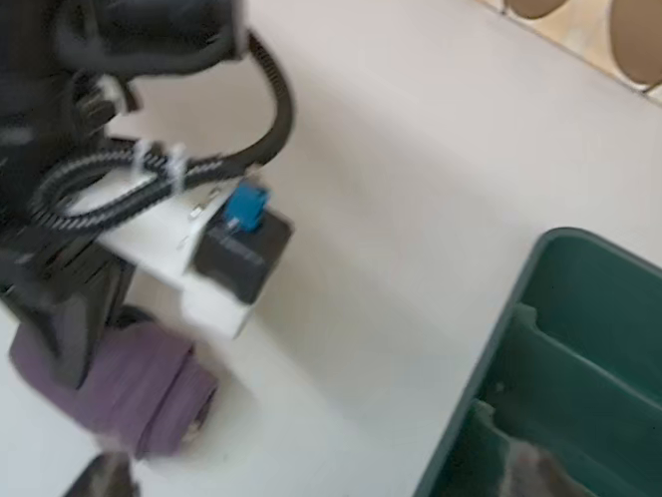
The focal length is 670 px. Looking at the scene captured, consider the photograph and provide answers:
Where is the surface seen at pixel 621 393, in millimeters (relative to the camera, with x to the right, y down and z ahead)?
(146, 64, 361)

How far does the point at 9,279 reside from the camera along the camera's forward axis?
0.267 m

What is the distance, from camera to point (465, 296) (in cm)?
45.4

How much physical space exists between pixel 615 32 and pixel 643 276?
34.1 cm

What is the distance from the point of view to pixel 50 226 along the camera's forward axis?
27.3cm

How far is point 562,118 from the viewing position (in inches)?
22.77

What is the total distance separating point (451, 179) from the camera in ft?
1.696

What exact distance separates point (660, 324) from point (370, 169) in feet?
0.706

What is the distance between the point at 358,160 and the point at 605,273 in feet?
0.641

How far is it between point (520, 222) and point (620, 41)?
258 mm

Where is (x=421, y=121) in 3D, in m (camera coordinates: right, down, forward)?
(0.075, -0.102, 0.550)

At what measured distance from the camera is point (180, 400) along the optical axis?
343 mm

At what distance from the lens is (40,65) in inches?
9.91

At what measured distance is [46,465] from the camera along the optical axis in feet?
1.162

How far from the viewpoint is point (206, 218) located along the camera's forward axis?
0.887 feet

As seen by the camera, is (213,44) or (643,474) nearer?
(213,44)

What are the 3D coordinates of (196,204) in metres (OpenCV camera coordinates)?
(-0.054, -0.019, 0.274)

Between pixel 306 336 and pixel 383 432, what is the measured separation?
6.7 centimetres

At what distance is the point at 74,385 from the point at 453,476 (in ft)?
0.623
